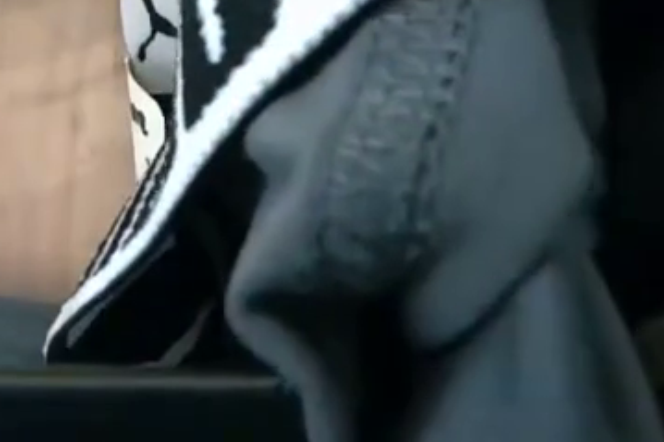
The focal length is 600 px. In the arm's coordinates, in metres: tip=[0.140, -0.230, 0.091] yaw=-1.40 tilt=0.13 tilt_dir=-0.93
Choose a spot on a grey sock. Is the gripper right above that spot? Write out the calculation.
Grey sock: at (428, 232)
Going straight down, the gripper lands at: (374, 116)
Offset right in the image ≈ -0.009 m (as if seen from straight overhead; perspective puts the point's pixel right of the landing spot)
Offset up in the image ≈ 0.024 m (as if seen from straight overhead; perspective puts the point's pixel below the landing spot)
Image right, in the arm's axes = (cos(yaw), sin(yaw)) = (cos(-1.40), sin(-1.40)) = (0.170, -0.985)
Image up, in the arm's axes = (-sin(yaw), cos(yaw)) = (0.985, 0.170)
Move = offset right * image right + offset up * image up = -0.009 * (0.170, -0.985) + 0.024 * (0.985, 0.170) = (0.022, 0.013) m
Goal = tip + move = (0.140, -0.230) + (0.022, 0.013) = (0.162, -0.217) m
Length of the move = sqrt(0.022^2 + 0.013^2) = 0.026 m
Lined up (within 0.02 m)? 0.026 >= 0.02, so no
